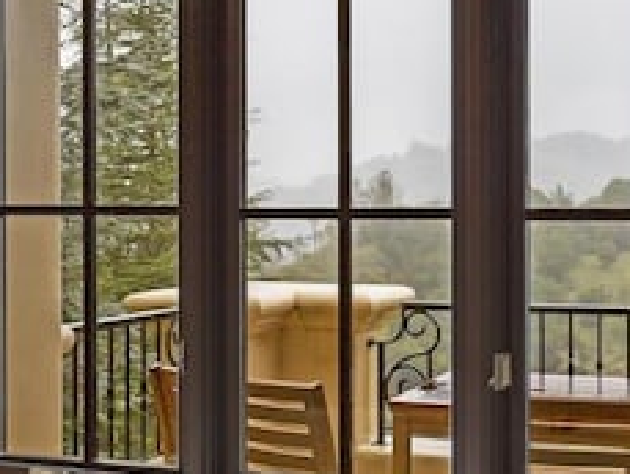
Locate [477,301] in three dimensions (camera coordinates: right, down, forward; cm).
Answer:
(27, 11, 198)

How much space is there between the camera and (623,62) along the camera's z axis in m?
1.94

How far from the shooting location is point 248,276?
7.23ft

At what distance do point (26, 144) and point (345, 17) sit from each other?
2.36 feet

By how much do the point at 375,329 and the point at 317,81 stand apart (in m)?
0.45

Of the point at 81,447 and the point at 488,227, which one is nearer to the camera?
the point at 488,227

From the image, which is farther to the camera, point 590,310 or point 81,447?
point 81,447

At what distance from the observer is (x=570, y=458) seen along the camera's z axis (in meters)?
2.02

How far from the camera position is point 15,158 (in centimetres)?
239

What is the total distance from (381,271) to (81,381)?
656 millimetres

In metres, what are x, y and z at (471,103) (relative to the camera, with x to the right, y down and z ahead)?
(0.26, -0.22, 1.98)

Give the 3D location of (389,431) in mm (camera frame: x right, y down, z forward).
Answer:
(134, 350, 2172)

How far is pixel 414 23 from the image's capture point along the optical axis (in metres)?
2.06

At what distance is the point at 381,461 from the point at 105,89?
87 centimetres

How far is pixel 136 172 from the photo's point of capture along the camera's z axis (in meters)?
2.27

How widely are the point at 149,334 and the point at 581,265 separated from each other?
2.75 feet

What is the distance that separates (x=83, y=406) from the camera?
7.66 ft

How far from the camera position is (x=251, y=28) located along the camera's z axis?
218cm

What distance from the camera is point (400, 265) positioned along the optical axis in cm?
209

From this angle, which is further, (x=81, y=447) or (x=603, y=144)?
(x=81, y=447)

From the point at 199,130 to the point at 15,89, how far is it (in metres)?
0.46
